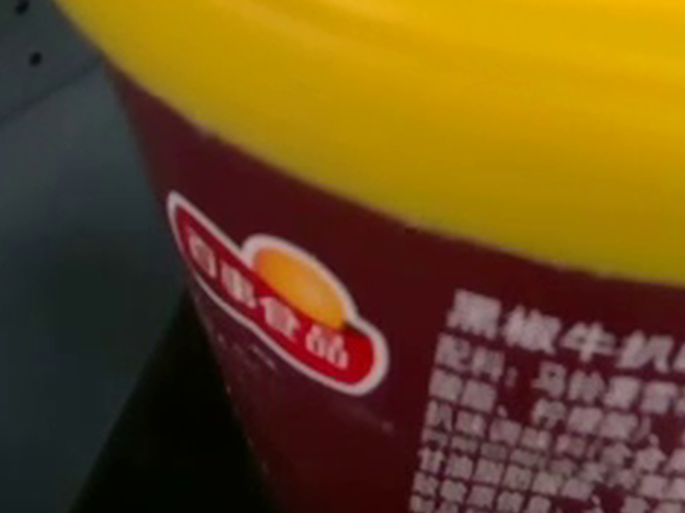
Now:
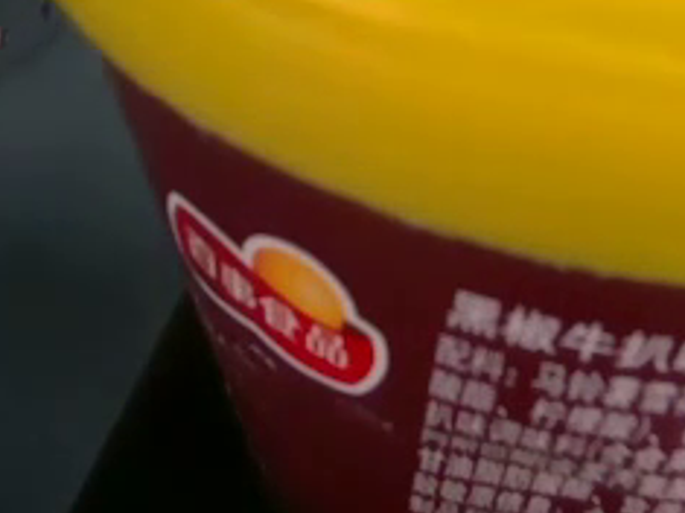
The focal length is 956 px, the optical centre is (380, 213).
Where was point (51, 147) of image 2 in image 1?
[79, 173]
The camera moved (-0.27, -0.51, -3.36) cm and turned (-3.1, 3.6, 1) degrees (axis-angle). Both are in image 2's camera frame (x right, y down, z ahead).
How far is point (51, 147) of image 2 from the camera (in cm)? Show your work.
Same point in image 1: (79, 173)
Lens distortion: small
Without the rotation = (79, 173) rotated by (3.1, -3.6, -1) degrees = (9, 125)
Parallax in x = 9 - 51 = -42 px
Pixels from centre = 9 - 380 = -371 px
Depth = (focal length × move right - pixels from centre × move ahead) / parallax = (956 × (-0.27) - (-371) × (-3.36)) / (-42) = (-258.12 - 1246.56) / (-42) = -1504.68 / (-42) = 35.8 cm
